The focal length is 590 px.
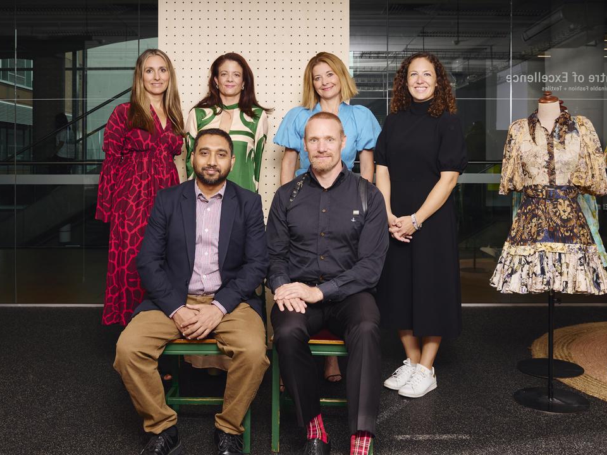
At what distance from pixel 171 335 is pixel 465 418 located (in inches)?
59.1

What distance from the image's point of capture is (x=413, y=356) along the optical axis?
134 inches

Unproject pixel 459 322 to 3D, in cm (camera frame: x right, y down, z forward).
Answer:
(85, 52, 326)

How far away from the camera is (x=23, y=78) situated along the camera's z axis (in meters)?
5.60

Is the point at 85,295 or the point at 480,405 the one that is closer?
the point at 480,405

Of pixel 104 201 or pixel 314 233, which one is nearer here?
pixel 314 233

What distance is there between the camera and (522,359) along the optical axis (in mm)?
3965

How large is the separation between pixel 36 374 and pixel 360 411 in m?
2.20

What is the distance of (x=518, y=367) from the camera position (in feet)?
12.4

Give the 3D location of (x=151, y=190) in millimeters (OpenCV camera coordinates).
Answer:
(-863, -210, 3321)

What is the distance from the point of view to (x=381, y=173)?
3260mm

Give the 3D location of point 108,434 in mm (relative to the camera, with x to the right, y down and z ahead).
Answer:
(-893, 948, 2671)

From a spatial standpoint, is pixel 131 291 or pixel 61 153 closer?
pixel 131 291

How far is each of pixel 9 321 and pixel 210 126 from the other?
9.69ft

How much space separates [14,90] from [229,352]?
436cm

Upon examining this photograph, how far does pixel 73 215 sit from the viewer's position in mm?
5782

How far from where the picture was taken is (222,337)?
251 cm

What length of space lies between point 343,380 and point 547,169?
1.63 meters

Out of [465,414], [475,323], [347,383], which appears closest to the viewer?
[347,383]

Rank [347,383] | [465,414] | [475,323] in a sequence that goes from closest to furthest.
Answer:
1. [347,383]
2. [465,414]
3. [475,323]

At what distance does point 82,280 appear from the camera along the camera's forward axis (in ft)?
19.3

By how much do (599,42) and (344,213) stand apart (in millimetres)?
4382

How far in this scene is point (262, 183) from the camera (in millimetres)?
3873
